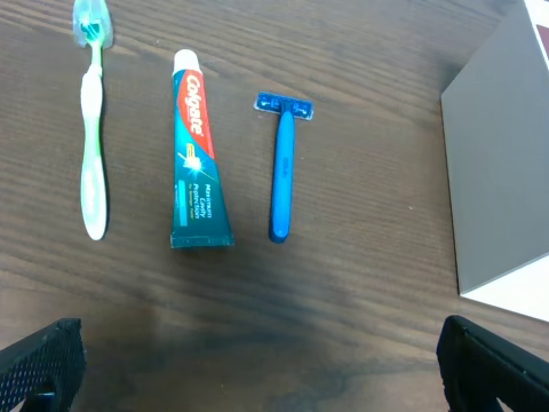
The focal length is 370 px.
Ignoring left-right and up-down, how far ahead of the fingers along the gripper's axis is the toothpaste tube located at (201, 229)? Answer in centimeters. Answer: Around 10.7 cm
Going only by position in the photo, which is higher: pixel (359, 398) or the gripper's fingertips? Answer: The gripper's fingertips
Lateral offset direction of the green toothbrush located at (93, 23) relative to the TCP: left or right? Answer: Left
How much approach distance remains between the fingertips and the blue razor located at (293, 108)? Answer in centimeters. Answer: Around 20.1 cm
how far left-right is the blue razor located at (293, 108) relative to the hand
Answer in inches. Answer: Right 1.1 in
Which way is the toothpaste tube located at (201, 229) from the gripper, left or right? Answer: Left
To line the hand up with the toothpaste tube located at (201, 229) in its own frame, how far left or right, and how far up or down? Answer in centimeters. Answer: Left 2.8 cm, then down 2.8 cm
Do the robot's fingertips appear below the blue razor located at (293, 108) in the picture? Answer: Yes
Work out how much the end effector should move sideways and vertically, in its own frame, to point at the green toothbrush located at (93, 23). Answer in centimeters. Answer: Left 11.3 cm, then up 7.4 cm
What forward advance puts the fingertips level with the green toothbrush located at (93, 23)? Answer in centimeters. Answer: Around 21.8 cm
